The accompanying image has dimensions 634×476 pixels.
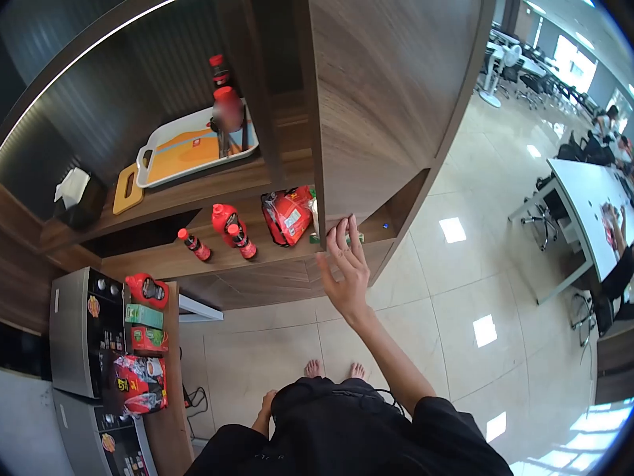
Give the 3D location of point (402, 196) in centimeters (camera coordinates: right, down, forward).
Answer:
(28.1, -13.5, 75.3)

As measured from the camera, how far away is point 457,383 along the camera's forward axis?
1.26 meters

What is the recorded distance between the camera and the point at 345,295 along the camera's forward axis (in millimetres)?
387

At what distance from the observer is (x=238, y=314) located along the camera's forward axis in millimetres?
1590

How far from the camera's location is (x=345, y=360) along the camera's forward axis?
1.39 meters

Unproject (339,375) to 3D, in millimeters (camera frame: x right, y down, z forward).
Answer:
(154, 849, 1330)

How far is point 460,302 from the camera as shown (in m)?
1.48

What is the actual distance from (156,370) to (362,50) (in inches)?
39.60

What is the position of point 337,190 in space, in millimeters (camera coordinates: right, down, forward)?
(25, -58, 292)

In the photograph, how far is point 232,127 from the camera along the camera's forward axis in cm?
56.5

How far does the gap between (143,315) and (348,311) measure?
726 millimetres

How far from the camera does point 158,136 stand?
61.7 centimetres

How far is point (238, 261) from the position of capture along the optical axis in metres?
0.91

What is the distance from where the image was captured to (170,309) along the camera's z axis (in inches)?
31.46

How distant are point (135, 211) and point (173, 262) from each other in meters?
0.46

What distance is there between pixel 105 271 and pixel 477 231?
2.58 meters

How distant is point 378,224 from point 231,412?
1526 mm

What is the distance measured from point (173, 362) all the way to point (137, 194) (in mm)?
640
